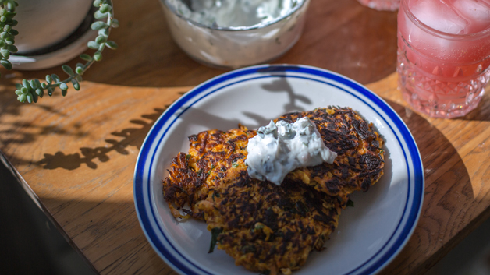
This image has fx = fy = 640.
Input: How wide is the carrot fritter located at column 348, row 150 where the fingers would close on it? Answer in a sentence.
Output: It measures about 7.3 cm.
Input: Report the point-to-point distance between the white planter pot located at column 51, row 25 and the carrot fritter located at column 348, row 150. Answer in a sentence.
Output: It's about 24.9 cm.
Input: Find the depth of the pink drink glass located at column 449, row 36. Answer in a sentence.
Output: It's 45.0 cm away.
